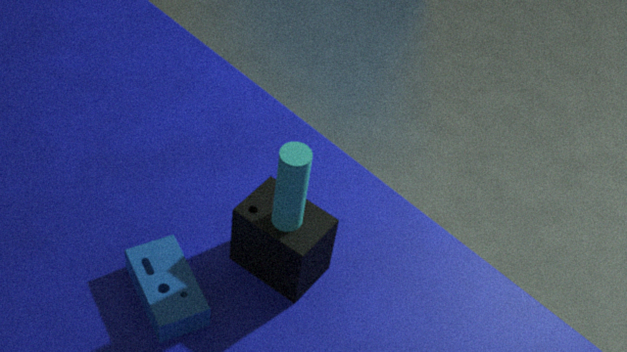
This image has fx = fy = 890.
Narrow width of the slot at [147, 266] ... 0.6 centimeters
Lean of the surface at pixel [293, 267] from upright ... 0°
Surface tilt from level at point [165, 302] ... 0°
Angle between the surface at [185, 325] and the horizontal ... 90°
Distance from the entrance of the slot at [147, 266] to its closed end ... 0.7 centimeters
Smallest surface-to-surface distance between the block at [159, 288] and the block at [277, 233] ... 3.6 centimeters
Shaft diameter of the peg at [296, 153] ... 2.2 centimeters
